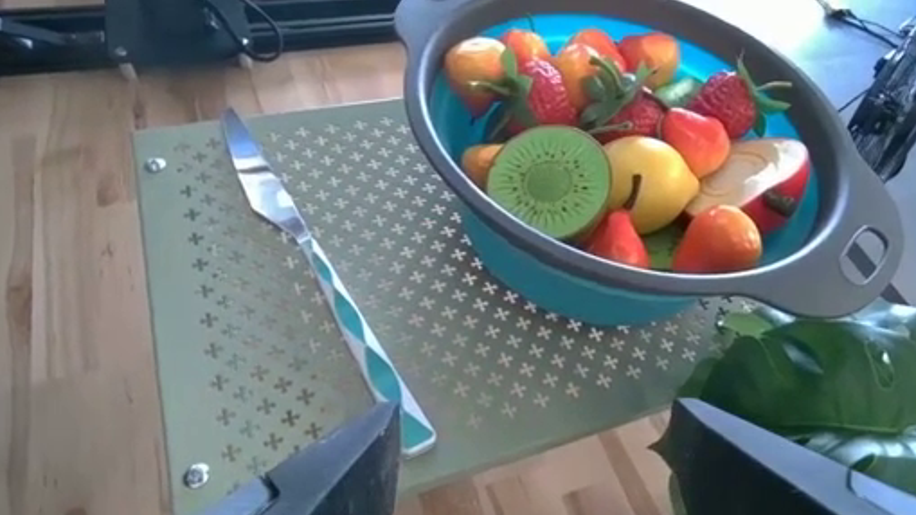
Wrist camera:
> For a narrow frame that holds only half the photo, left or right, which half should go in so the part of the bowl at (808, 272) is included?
right
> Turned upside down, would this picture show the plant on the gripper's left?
yes
